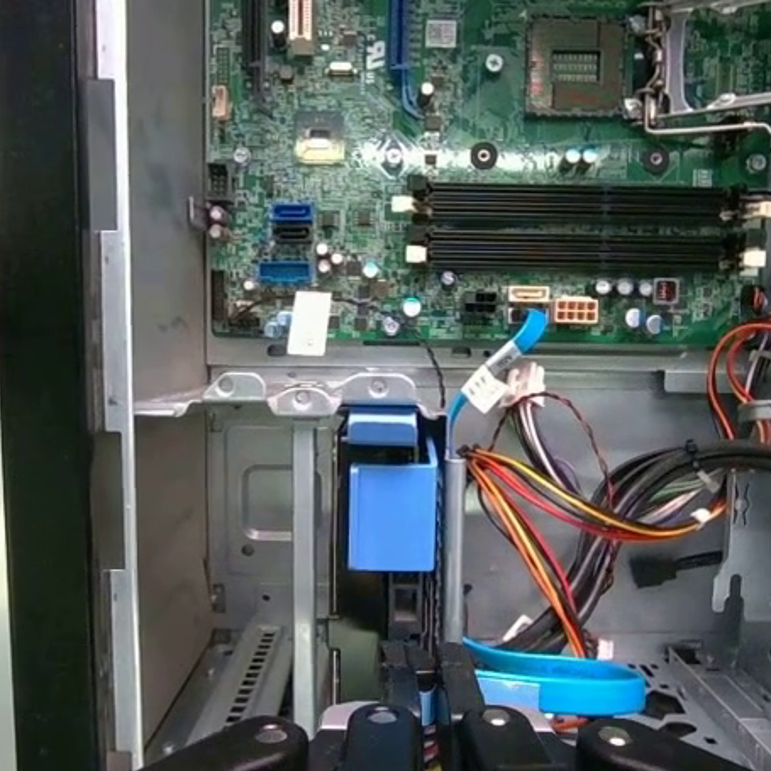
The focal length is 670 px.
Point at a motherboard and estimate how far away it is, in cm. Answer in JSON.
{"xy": [436, 161], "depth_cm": 29.2}
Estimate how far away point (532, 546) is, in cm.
25.2
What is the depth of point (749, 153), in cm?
29.0
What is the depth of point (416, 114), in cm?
28.7
